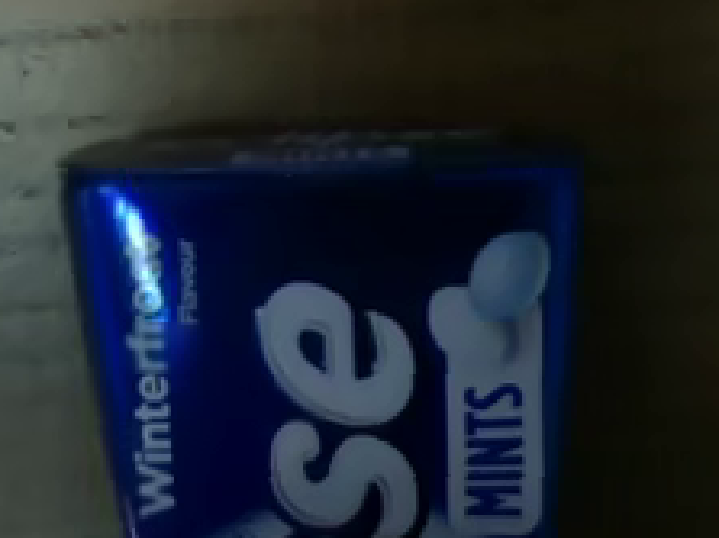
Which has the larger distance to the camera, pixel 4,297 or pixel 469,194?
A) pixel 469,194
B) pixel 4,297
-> B) pixel 4,297
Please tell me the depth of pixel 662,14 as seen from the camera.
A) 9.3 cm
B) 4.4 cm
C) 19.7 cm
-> A) 9.3 cm
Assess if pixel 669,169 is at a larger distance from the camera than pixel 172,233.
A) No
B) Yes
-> B) Yes
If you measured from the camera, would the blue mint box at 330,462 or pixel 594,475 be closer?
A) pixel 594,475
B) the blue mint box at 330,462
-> B) the blue mint box at 330,462
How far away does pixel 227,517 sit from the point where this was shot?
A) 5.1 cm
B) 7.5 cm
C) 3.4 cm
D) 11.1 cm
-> B) 7.5 cm
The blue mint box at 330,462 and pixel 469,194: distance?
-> 2.1 cm.
